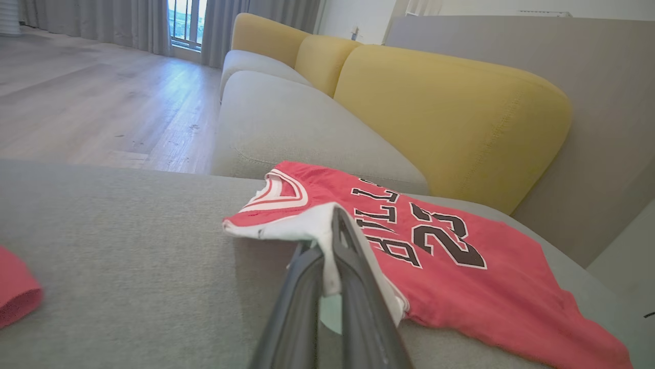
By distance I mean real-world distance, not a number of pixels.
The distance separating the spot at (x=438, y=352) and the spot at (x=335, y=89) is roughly 1587 mm.
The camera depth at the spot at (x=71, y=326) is 135 mm.
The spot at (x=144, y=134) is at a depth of 1128 mm.
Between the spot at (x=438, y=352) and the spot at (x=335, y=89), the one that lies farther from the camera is the spot at (x=335, y=89).
